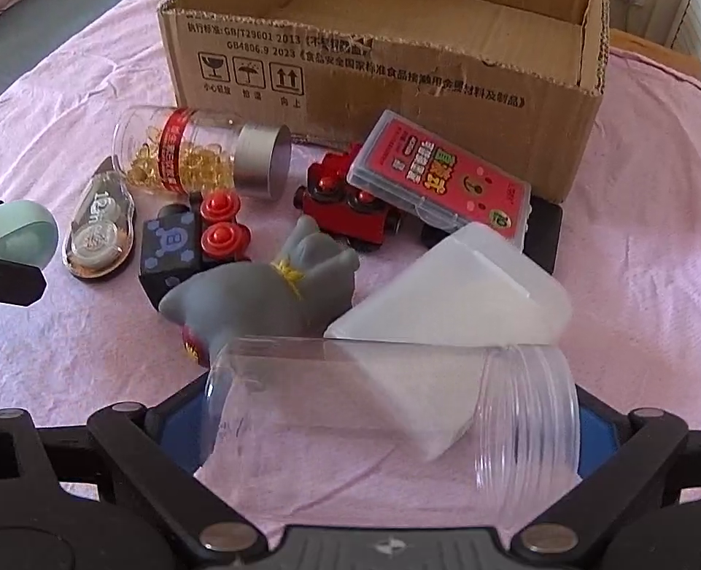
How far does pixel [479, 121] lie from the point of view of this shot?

roughly 0.260m

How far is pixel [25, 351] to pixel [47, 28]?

roughly 0.574m

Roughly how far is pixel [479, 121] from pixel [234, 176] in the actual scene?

roughly 0.126m

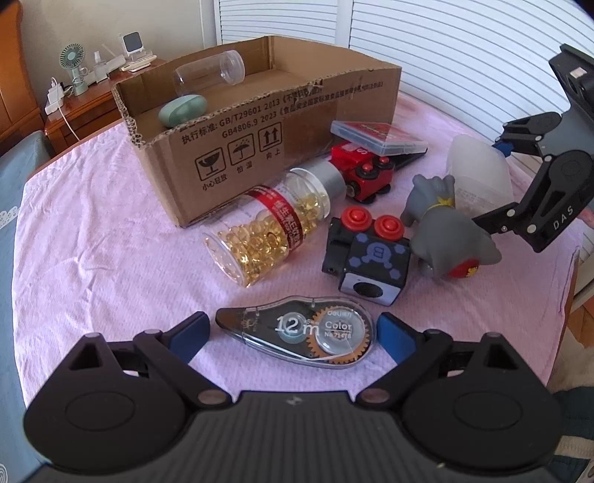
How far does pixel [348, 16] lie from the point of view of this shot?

roughly 0.490m

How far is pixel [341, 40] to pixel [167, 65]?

roughly 0.495m

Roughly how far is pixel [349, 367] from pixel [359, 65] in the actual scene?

roughly 0.301m

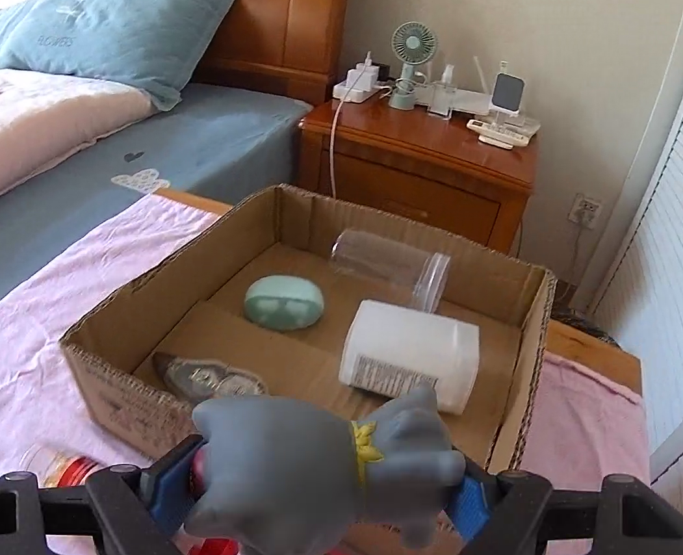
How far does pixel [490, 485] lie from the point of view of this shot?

roughly 0.098m

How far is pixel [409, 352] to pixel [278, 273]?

roughly 0.166m

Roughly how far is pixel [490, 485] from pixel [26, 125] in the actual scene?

roughly 0.878m

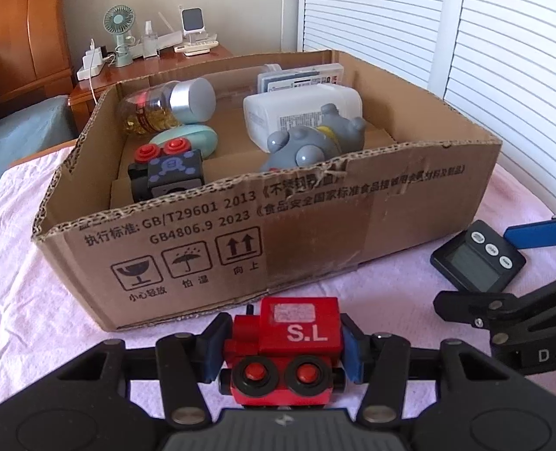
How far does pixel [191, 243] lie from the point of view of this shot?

roughly 0.133m

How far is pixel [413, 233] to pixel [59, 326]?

roughly 0.224m

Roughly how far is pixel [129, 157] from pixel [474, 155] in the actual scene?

roughly 0.273m

